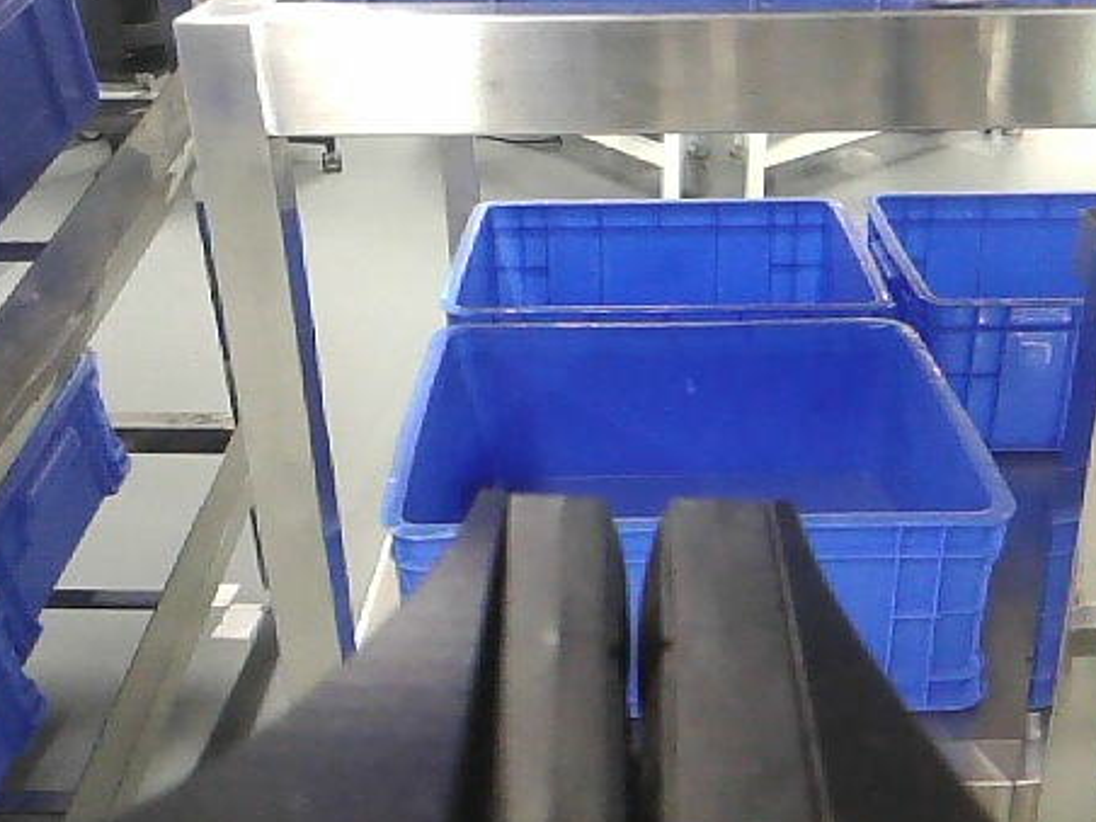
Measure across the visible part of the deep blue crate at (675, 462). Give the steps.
Physical size: about 44.1 cm
Edge pixels: (412, 402), (1003, 537)
Size in the image = sqrt((1003 - 412)^2 + (537 - 402)^2) = 606 px
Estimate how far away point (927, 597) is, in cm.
82.3
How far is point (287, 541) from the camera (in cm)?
71.3
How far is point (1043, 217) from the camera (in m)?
1.306
